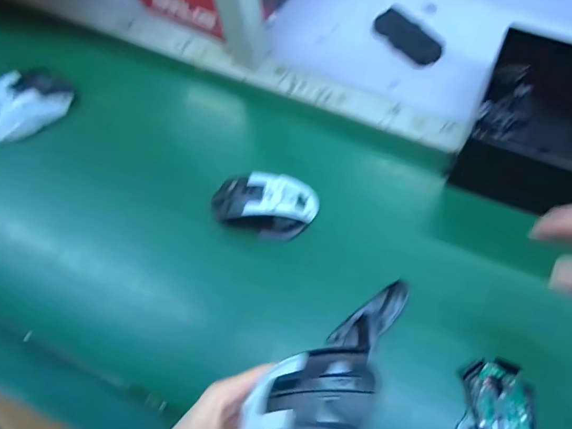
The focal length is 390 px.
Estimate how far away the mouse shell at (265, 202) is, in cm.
43.7
